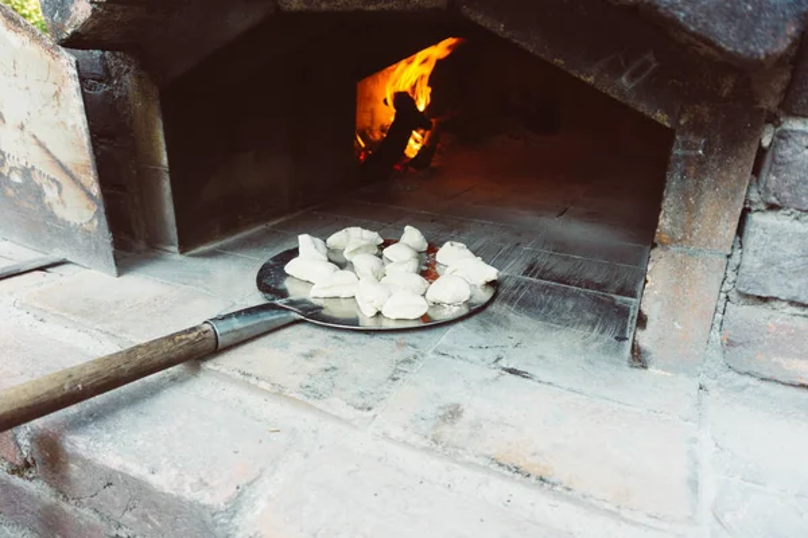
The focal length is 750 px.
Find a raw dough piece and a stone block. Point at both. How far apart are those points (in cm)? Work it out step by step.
Raw dough piece: at (350, 236), depth: about 89.7 cm
Stone block: at (547, 437), depth: about 63.1 cm
Offset in the image plane: about 25.7 cm
Depth offset = 89.7 - 63.1 = 26.6 cm
Straight-line distance = sqrt(offset in the image plane^2 + depth offset^2) = sqrt(25.7^2 + 26.6^2) = 37.0 cm
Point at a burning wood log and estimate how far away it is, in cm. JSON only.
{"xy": [395, 139], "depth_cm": 129.7}
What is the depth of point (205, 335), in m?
0.695
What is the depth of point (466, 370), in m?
0.698
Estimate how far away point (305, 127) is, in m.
1.064
